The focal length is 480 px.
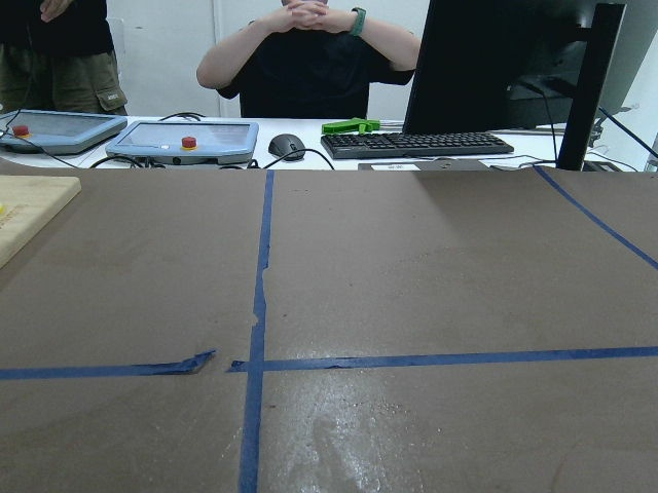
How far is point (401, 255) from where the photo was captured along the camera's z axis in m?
0.485

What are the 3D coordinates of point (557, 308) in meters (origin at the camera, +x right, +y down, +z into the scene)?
(0.197, 0.055, 0.413)

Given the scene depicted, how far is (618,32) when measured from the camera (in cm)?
68.3

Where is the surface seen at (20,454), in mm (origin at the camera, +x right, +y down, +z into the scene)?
(-176, 119, 268)

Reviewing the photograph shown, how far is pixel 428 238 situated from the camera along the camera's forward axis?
0.518 metres

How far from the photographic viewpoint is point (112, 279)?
42.4cm

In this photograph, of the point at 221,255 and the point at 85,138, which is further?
the point at 85,138

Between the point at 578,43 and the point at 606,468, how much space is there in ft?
2.316

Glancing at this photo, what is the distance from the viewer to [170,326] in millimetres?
372

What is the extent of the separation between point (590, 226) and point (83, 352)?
54.1 cm

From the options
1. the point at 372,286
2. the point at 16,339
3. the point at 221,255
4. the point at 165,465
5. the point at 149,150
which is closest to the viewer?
the point at 165,465

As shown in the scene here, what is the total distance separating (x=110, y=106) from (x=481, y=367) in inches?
63.33

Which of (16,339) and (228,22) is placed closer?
(16,339)

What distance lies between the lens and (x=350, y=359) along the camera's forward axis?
34.6 cm

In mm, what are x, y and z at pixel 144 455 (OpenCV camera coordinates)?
(-106, 120, 271)

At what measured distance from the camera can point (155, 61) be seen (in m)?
2.335

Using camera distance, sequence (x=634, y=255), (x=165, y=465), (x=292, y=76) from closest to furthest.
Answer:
(x=165, y=465)
(x=634, y=255)
(x=292, y=76)

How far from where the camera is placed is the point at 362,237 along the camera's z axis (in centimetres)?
51.5

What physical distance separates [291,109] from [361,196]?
0.787 meters

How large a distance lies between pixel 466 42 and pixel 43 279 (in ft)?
2.017

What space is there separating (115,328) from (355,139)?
33.13 inches

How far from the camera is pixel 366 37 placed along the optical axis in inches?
47.01

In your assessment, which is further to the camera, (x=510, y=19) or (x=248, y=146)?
(x=248, y=146)
